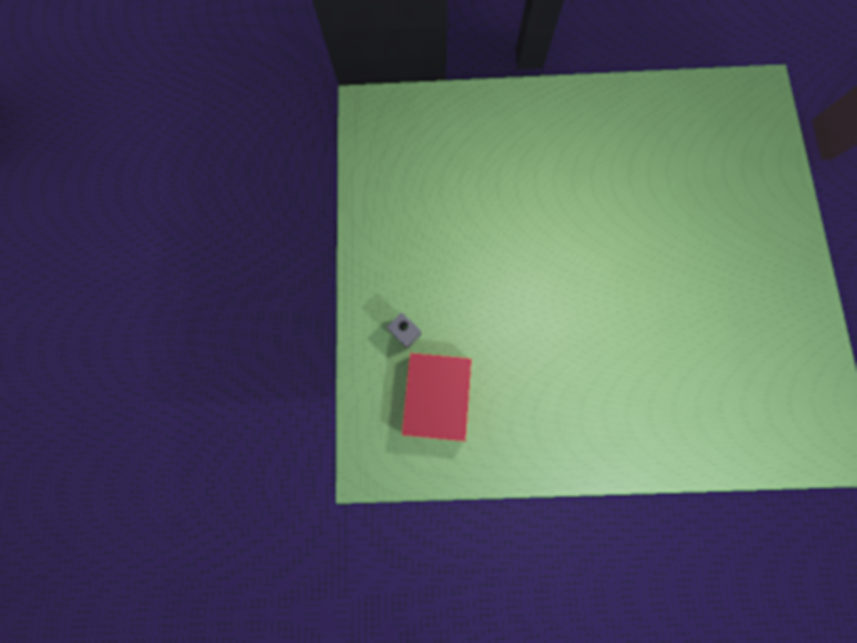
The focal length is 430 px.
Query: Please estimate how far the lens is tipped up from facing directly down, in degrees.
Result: 11
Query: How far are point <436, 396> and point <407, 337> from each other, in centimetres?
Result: 14.4
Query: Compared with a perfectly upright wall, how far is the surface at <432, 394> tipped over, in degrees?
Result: 90
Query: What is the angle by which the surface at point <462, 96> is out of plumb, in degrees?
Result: 90
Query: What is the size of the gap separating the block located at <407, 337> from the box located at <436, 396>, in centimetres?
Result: 1.7
